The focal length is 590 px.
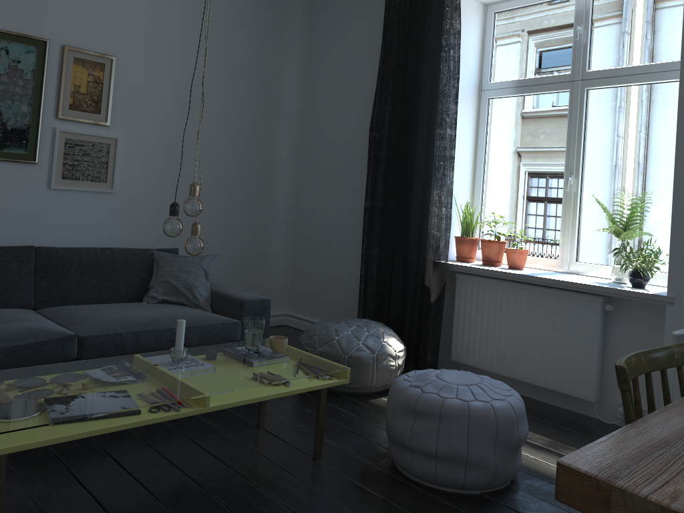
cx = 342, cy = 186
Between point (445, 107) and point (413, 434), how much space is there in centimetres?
228

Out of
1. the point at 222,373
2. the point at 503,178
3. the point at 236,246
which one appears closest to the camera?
the point at 503,178

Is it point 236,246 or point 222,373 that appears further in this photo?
point 222,373

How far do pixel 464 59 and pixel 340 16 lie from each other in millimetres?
1258

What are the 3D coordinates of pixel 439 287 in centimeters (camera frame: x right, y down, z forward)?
(65, 68, 393)

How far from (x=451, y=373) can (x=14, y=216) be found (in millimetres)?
2890

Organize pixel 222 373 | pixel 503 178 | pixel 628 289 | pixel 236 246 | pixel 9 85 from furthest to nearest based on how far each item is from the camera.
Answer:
pixel 222 373, pixel 236 246, pixel 503 178, pixel 9 85, pixel 628 289

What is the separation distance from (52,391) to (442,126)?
28.9 feet

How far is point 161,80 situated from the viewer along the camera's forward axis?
4.41 meters

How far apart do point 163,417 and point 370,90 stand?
10.8 ft

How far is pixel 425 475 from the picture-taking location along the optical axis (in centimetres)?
236

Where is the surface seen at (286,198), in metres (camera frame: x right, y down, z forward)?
(-0.49, 0.10, 5.25)

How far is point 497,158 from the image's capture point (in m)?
4.40

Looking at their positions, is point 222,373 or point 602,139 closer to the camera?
point 602,139

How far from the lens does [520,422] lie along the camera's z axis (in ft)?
7.91

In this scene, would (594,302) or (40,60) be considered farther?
(40,60)

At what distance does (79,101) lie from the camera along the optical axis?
4.01 m

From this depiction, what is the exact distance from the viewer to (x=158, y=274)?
12.7 feet

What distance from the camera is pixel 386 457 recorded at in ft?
8.60

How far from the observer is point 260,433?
2.78 metres

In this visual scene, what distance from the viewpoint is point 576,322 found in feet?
11.2

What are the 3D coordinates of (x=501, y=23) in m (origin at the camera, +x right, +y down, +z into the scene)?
(1.21, -1.24, 4.47)

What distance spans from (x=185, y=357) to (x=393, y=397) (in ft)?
2.95
